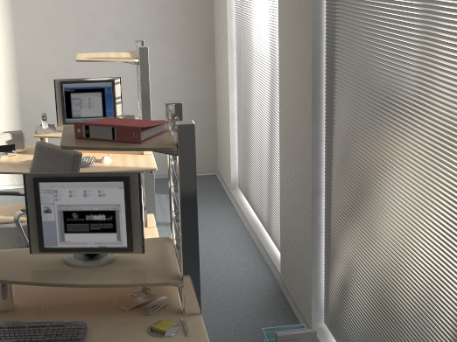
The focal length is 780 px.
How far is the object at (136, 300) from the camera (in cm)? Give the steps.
Opposite edges: (121, 308), (151, 292)
Real size ≈ 15.0 cm
Size in pixels = √((151 − 121)² + (308 − 292)²) = 34 px
Distance from the camera = focal length × real size / size in pixels = 780 × 15.0 / 34 = 344.1 cm
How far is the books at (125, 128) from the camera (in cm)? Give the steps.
Opposite edges: (73, 125), (164, 129)
Real size ≈ 39.7 cm
Size in pixels = √((164 − 73)² + (129 − 125)²) = 91 px
Distance from the camera = focal length × real size / size in pixels = 780 × 39.7 / 91 = 340.3 cm
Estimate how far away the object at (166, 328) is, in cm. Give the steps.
Opposite edges: (149, 328), (180, 327)
Real size ≈ 12.6 cm
Size in pixels = √((180 − 149)² + (328 − 327)²) = 31 px
Distance from the camera = focal length × real size / size in pixels = 780 × 12.6 / 31 = 317.0 cm
